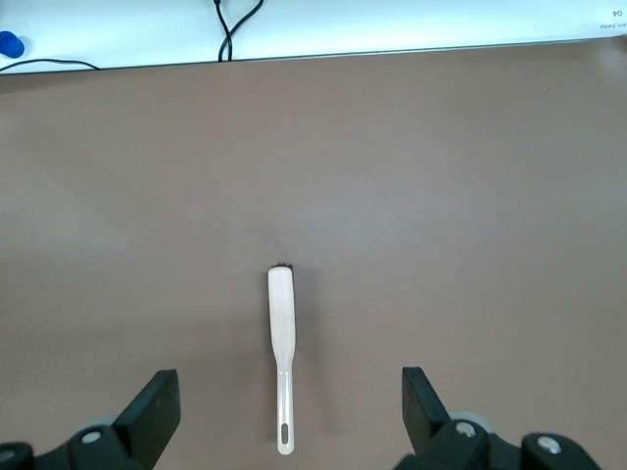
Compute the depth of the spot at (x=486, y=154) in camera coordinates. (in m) 0.656 m
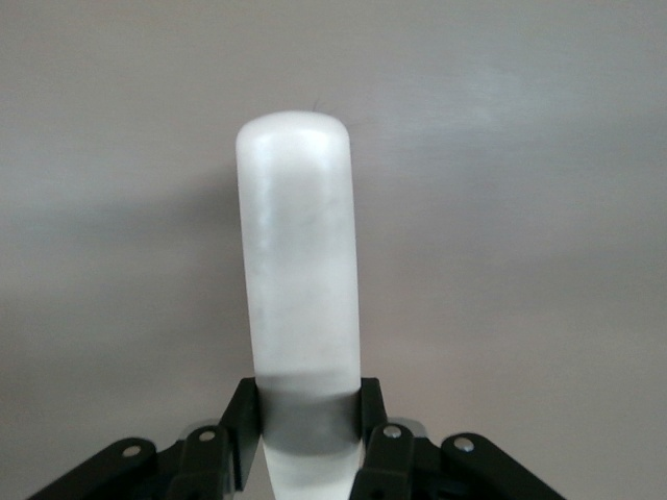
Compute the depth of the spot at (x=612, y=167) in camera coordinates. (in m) 0.265 m
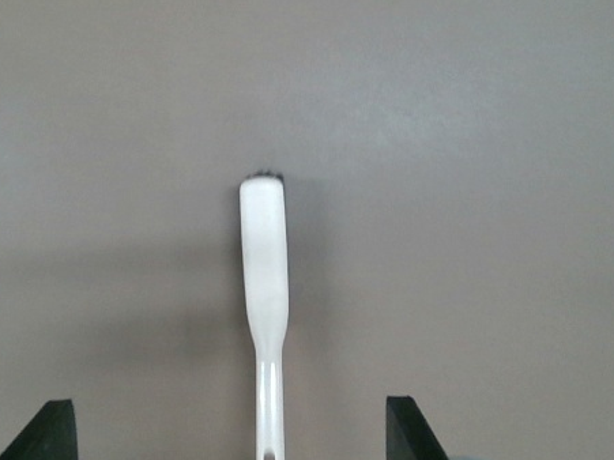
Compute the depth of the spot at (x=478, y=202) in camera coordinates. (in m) 0.504 m
